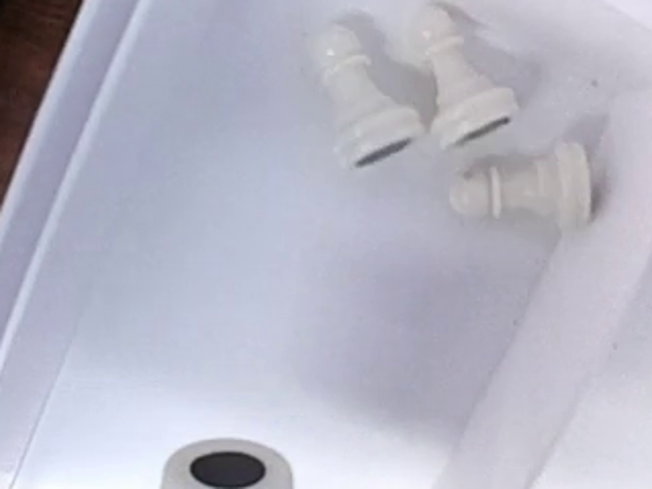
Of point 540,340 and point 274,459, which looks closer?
point 274,459

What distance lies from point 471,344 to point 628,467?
4.8 centimetres

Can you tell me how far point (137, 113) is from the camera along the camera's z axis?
10.3 cm

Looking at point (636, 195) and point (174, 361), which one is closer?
point (636, 195)

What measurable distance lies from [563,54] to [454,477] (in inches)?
3.17

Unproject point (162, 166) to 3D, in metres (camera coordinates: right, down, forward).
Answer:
(-0.029, -0.014, 0.122)

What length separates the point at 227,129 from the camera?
12.2cm

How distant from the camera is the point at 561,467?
5.27 inches

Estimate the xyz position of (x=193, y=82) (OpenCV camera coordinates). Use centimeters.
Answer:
(-2.4, -2.9, 12.1)

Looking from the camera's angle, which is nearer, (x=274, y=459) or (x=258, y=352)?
(x=274, y=459)

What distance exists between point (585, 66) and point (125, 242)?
8.9cm

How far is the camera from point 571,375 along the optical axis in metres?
0.10

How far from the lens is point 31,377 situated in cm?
10.7

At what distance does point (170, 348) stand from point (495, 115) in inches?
2.81

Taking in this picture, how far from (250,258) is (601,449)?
0.08 meters

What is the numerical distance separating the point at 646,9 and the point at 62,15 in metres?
0.10

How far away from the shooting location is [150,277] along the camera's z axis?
0.12 meters

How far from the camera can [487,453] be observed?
0.12 metres

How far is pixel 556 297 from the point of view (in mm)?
120

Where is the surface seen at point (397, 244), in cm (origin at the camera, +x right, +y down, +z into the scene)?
(1.3, 0.0, 12.6)

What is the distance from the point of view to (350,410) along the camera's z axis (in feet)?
0.43
